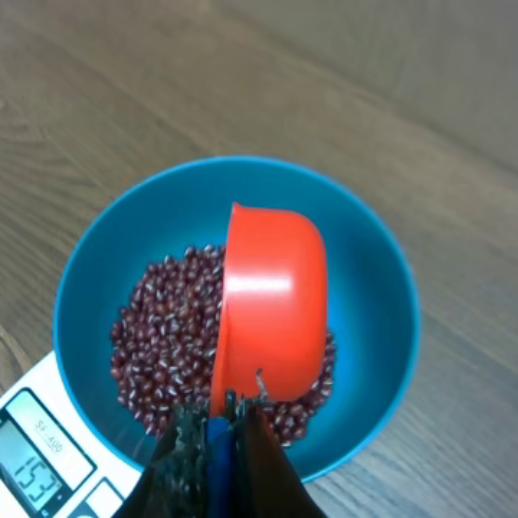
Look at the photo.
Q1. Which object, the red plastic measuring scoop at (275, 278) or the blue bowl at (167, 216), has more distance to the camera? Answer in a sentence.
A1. My answer is the blue bowl.

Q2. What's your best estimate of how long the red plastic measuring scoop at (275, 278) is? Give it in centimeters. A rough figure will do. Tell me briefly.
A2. around 5cm

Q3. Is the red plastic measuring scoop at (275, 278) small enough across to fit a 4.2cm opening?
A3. yes

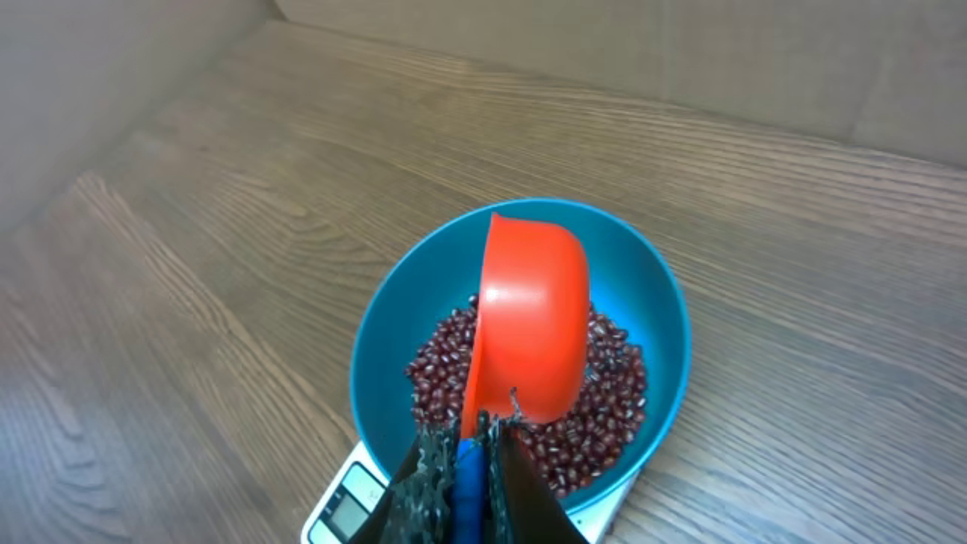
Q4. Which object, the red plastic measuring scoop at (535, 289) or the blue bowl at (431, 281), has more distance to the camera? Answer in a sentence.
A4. My answer is the blue bowl.

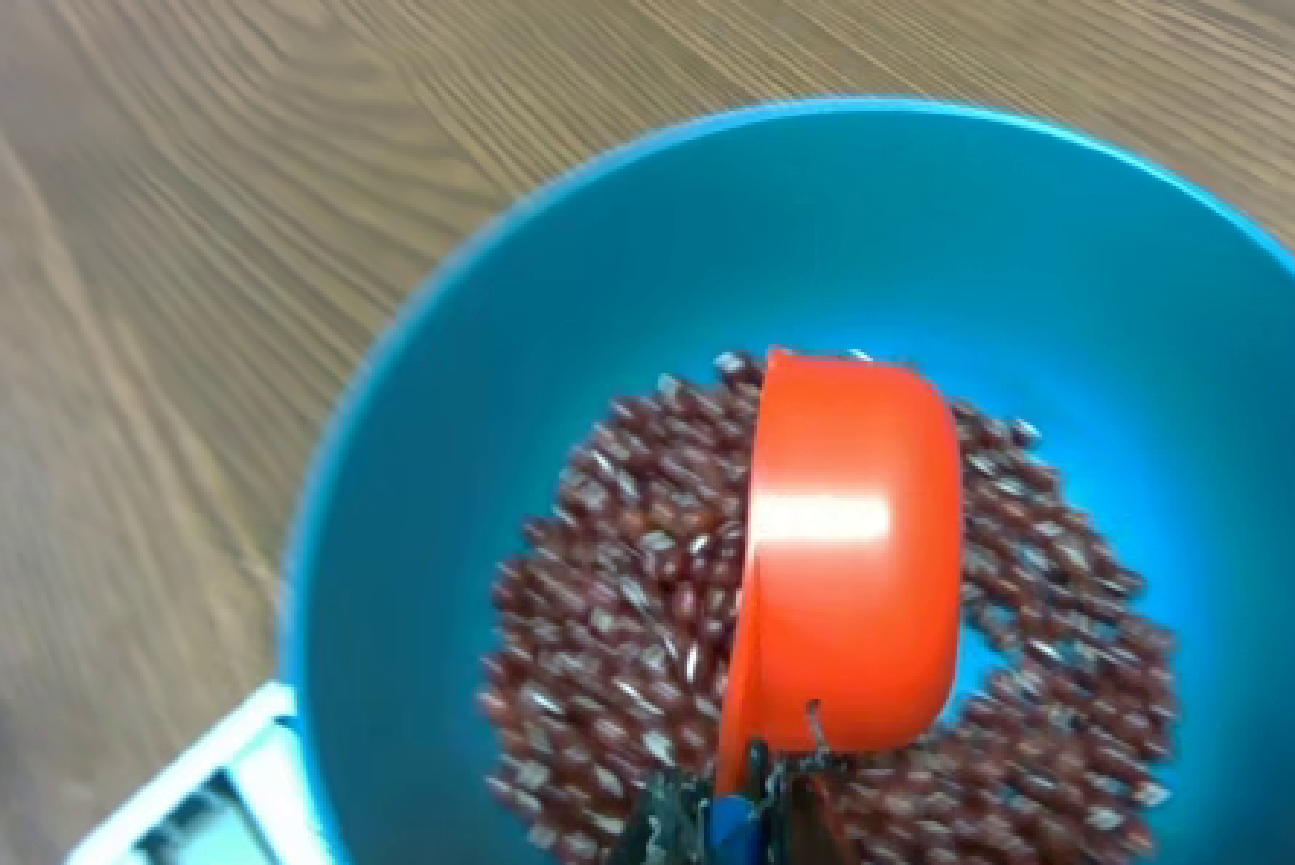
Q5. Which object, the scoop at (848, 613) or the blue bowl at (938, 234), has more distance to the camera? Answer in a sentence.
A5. My answer is the blue bowl.

